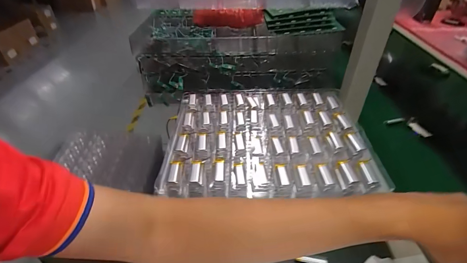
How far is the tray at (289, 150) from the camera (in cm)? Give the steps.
Endpoints: (155, 180), (390, 180)
Real span ≈ 40.7 cm
Apparent span = 390 - 155 = 235 px
Focal length ≈ 260 px
Distance from the camera = focal length · real span / apparent span = 260 · 40.7 / 235 = 45.0 cm
